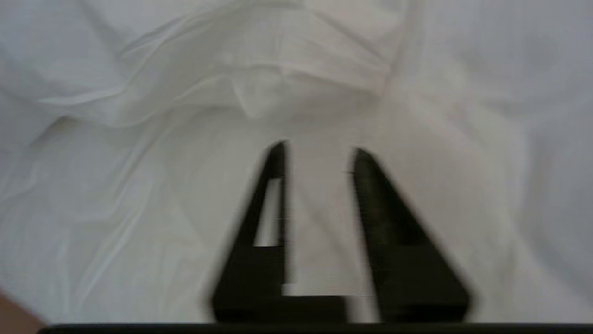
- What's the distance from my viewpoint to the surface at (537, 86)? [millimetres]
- I'd estimate 161 mm.
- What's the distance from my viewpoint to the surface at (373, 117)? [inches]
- Close to 8 in.
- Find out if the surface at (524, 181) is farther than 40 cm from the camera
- No.
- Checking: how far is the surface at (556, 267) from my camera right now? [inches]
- It's about 6 in away.
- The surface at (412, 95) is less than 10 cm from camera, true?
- No.
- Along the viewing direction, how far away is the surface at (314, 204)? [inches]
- It's about 8 in away.
